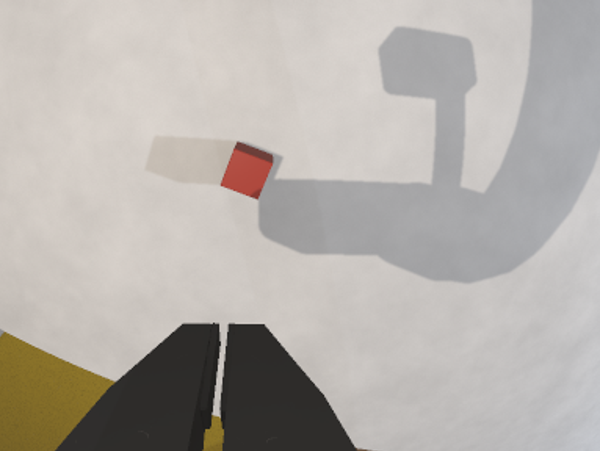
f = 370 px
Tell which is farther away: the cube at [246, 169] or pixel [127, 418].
the cube at [246, 169]
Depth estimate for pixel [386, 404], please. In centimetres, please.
34.8 centimetres
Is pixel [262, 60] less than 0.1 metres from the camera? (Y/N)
N
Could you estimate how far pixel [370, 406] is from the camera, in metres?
0.347 metres
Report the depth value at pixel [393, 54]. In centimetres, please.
21.9 centimetres
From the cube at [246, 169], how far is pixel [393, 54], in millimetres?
121 millimetres
